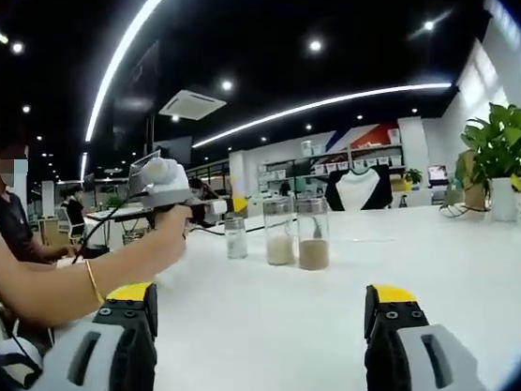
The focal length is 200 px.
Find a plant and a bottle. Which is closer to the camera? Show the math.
Plant: at (411, 175), depth ≈ 233.7 cm
Bottle: at (312, 210), depth ≈ 31.7 cm
Comparison: 31.7 < 233.7
Answer: bottle
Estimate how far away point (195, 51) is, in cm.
198.0
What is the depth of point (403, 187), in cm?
225.9
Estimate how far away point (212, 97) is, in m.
2.92
